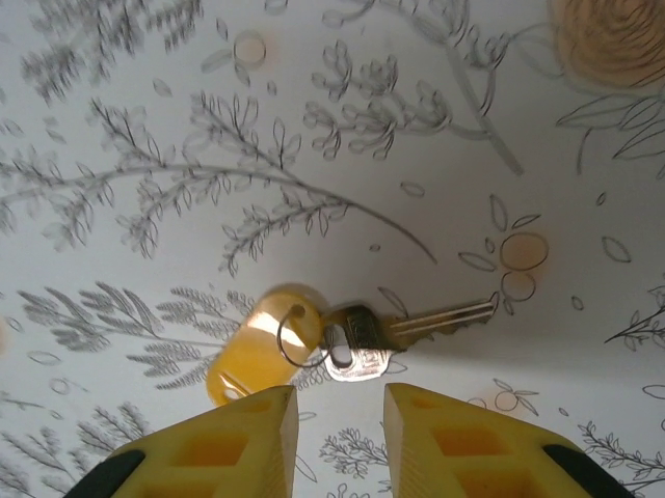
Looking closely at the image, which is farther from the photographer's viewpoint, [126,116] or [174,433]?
[126,116]

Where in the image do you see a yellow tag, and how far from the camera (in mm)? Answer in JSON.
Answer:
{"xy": [255, 353], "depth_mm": 125}

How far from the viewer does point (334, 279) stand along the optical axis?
12.1 centimetres

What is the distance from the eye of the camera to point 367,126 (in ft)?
0.36

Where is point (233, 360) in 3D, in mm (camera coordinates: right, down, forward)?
(-32, 35, 128)

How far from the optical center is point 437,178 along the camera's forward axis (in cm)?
11.2

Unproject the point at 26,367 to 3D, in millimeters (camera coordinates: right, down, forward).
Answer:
(-108, 42, 140)

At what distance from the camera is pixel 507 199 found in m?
0.11

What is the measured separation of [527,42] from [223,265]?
10.3 centimetres

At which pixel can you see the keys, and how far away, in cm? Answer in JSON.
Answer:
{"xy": [358, 348], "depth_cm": 12.4}

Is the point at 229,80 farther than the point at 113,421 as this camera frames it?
No

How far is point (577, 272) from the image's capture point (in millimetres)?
112

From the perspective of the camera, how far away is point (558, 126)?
0.345ft

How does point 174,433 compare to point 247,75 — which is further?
point 247,75

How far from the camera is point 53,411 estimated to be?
0.468 feet

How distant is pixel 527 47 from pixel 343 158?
5.5 cm

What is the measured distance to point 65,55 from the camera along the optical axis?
11.6cm

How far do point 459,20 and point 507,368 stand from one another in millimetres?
98

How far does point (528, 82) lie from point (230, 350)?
114 mm
